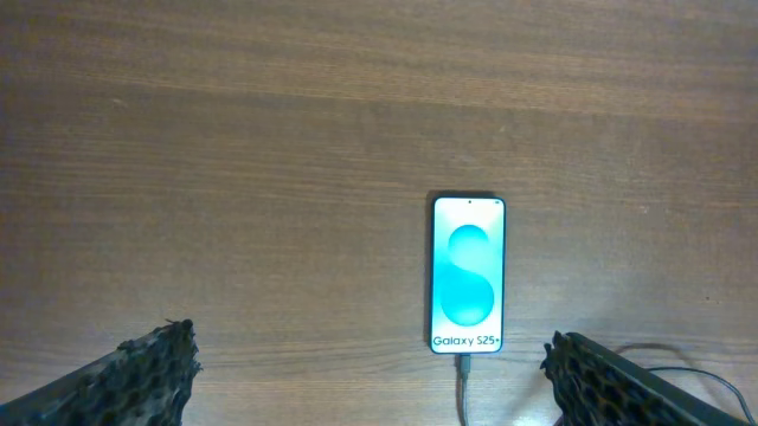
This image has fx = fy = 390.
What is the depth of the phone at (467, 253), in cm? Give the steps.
Real size: about 15.7 cm
Endpoints: (466, 352), (469, 197)
Size in pixels = sqrt((469 - 466)^2 + (352 - 197)^2) = 155 px
Depth = focal length * real size / size in pixels = 390 * 15.7 / 155 = 39.5 cm
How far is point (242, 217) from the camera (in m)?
0.374
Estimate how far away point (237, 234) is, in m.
0.373
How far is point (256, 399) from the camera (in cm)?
37.4
